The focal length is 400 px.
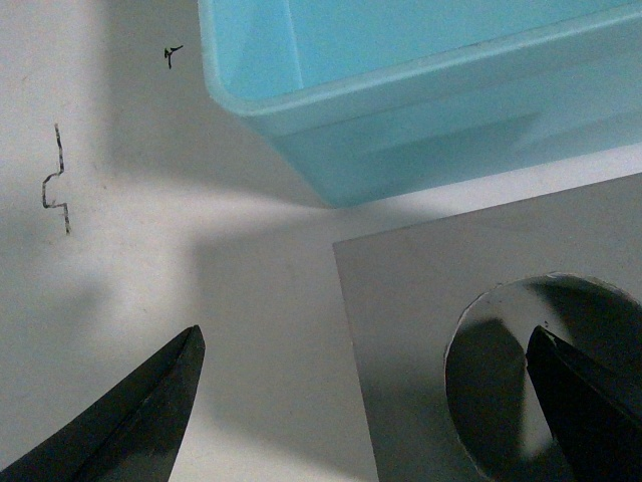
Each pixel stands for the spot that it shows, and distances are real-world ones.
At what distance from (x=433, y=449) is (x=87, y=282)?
0.195 m

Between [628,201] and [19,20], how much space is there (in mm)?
353

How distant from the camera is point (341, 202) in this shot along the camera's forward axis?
18.5 centimetres

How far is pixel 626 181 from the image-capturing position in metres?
0.098

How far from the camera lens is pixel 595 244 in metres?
0.096

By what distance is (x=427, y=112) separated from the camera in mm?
109

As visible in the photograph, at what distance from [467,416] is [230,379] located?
120 millimetres

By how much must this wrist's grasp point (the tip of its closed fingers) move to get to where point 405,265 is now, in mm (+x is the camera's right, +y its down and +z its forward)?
(13, -17, 1)

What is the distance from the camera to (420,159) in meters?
0.144

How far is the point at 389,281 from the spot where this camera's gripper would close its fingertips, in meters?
0.015

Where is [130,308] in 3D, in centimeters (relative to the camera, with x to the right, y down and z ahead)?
(-9.7, 3.2, 20.4)

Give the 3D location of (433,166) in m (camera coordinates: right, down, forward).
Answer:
(0.044, -0.031, 0.155)

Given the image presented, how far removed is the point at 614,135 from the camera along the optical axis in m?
0.158

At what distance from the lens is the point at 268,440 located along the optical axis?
178 mm

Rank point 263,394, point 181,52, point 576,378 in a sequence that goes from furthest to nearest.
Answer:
1. point 181,52
2. point 263,394
3. point 576,378

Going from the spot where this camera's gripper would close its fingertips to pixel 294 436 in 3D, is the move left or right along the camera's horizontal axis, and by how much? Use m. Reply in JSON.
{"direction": "left", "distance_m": 0.020}

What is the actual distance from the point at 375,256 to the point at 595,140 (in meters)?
0.119

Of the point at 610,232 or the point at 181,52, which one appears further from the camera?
the point at 181,52

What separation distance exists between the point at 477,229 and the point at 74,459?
9.5 centimetres

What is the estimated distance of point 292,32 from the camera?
22.1 centimetres

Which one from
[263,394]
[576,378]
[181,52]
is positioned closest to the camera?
[576,378]

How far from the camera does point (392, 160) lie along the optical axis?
14.0cm

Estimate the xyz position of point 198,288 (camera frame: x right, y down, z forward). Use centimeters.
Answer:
(-6.1, 2.1, 20.0)

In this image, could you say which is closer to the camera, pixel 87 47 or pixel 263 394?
pixel 263 394

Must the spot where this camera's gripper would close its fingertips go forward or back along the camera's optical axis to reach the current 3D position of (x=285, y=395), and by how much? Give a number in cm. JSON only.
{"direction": "forward", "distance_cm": 7.9}

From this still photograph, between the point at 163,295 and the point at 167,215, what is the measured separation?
43mm

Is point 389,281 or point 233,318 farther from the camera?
point 233,318
